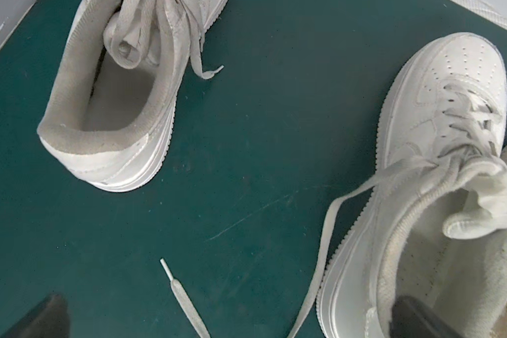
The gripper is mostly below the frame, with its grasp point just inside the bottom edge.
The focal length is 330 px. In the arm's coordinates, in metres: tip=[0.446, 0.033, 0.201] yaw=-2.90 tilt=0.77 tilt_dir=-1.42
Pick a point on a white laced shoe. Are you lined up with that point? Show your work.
White laced shoe: pixel (464, 246)
Where the gripper would land if it went straight down: (210, 268)
Error right in the picture ≈ 0.164 m
Error up in the picture ≈ 0.016 m
Picture right, in the arm's axes = (cos(yaw), sin(yaw)) = (cos(-2.90), sin(-2.90)) = (-0.971, -0.239)
Picture up, in the arm's axes = (-sin(yaw), cos(yaw)) = (0.239, -0.971)
Move = error right · picture right + error up · picture up = 0.164 · (-0.971, -0.239) + 0.016 · (0.239, -0.971) = (-0.155, -0.055) m
Target = tip + move = (0.446, 0.033) + (-0.155, -0.055) = (0.291, -0.022) m
Distance to move = √((-0.155)² + (-0.055)²) = 0.164 m
Lined up (within 0.02 m)? 0.164 ≥ 0.02, so no
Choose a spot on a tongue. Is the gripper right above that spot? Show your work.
Tongue: pixel (497, 207)
Where the gripper would land if it went straight down: (210, 268)
Error right in the picture ≈ 0.152 m
Error up in the picture ≈ 0.037 m
Picture right, in the arm's axes = (cos(yaw), sin(yaw)) = (cos(-2.90), sin(-2.90)) = (-0.971, -0.239)
Picture up, in the arm's axes = (-sin(yaw), cos(yaw)) = (0.239, -0.971)
Move = error right · picture right + error up · picture up = 0.152 · (-0.971, -0.239) + 0.037 · (0.239, -0.971) = (-0.139, -0.072) m
Target = tip + move = (0.446, 0.033) + (-0.139, -0.072) = (0.307, -0.039) m
Distance to move = √((-0.139)² + (-0.072)²) = 0.157 m
Lined up (within 0.02 m)? 0.157 ≥ 0.02, so no
